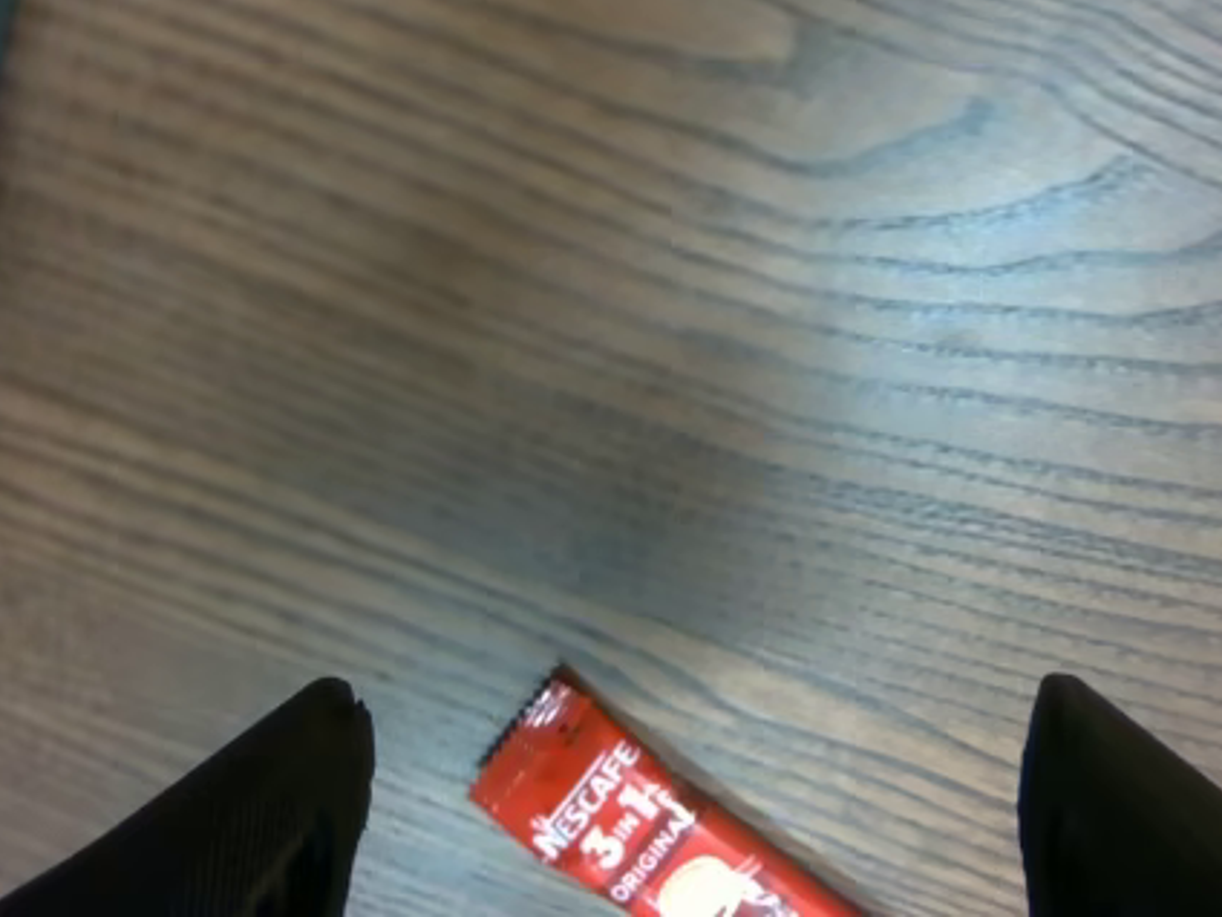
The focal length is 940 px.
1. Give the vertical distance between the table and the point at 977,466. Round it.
0 cm
